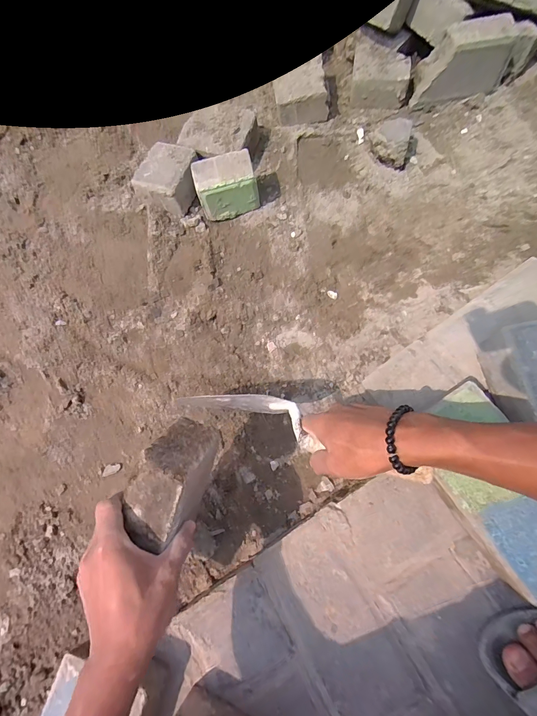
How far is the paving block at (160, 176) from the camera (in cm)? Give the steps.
Endpoints: (183, 146), (154, 206)
Physical size ~ 12.8 cm
Size in the image = sqrt((183 - 154)**2 + (206 - 146)**2) = 67 px
Focal length ~ 350 px
Distance = focal length * physical size / size in the image = 350 * 12.8 / 67 = 66.9 cm
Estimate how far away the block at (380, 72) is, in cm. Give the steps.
Endpoints: (364, 35), (364, 108)
Physical size ~ 14.7 cm
Size in the image = 108 - 35 = 73 px
Distance = focal length * physical size / size in the image = 350 * 14.7 / 73 = 70.5 cm
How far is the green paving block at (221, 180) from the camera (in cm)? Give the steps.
Endpoints: (216, 155), (233, 218)
Physical size ~ 12.0 cm
Size in the image = sqrt((233 - 216)**2 + (218 - 155)**2) = 65 px
Distance = focal length * physical size / size in the image = 350 * 12.0 / 65 = 64.6 cm
